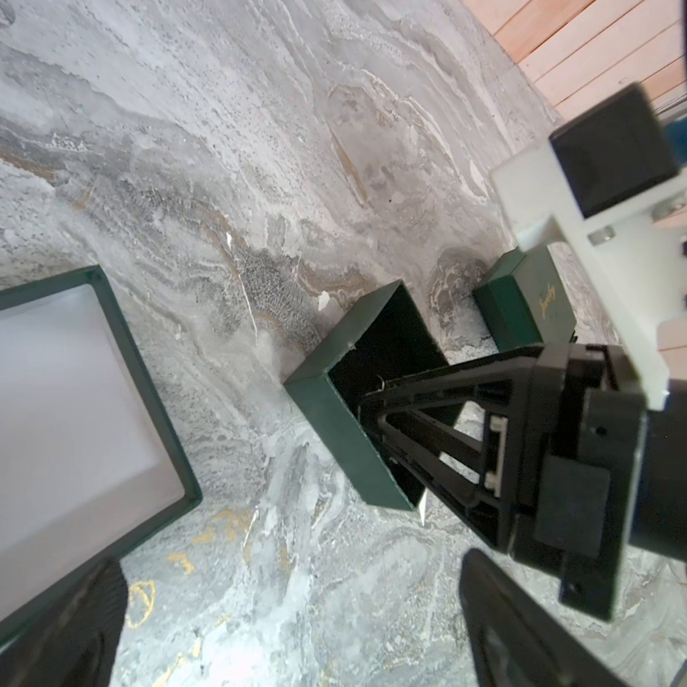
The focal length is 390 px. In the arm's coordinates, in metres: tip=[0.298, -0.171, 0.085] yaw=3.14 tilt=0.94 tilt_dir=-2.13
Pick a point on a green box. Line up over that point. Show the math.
Green box: at (521, 296)
Where the gripper would land: (186, 534)
Offset right in the picture ≈ 0.235 m
Offset up in the picture ≈ 0.139 m
Picture right, in the arm's axes = (cos(yaw), sin(yaw)) = (cos(3.14), sin(3.14)) = (-1.000, 0.002)
Picture up, in the arm's axes = (-sin(yaw), cos(yaw)) = (-0.002, -1.000)
Move = offset right × picture right + offset up × picture up = 0.235 × (-1.000, 0.002) + 0.139 × (-0.002, -1.000) = (-0.235, -0.139) m
New position = tip + move = (0.298, -0.171) + (-0.235, -0.139) = (0.063, -0.310) m
Length of the move = √((-0.235)² + (-0.139)²) = 0.273 m
Lined up before moving (within 0.02 m)? 0.273 ≥ 0.02, so no
